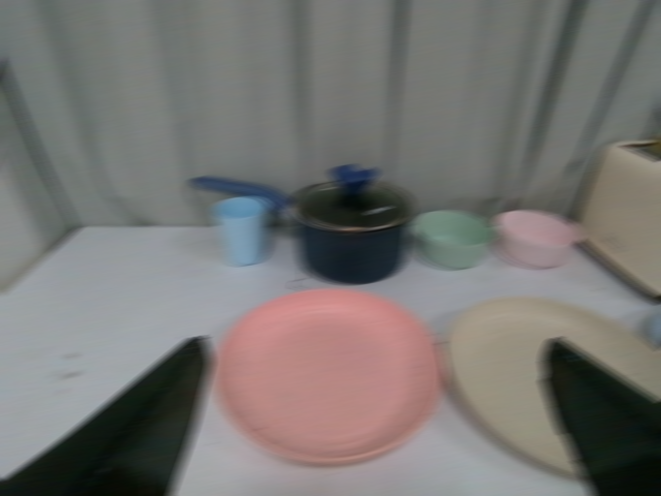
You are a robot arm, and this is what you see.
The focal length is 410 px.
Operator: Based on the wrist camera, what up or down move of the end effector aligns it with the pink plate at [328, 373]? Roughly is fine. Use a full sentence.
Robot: To bring the jaws onto the pink plate at [328, 373] vertically in the wrist view, the gripper should travel 26 cm down.
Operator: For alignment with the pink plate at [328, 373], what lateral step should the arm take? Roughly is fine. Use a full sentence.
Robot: To be in line with the pink plate at [328, 373], the fingertips should slide 1 cm to the left.
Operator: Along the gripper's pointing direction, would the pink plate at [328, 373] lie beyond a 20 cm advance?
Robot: yep
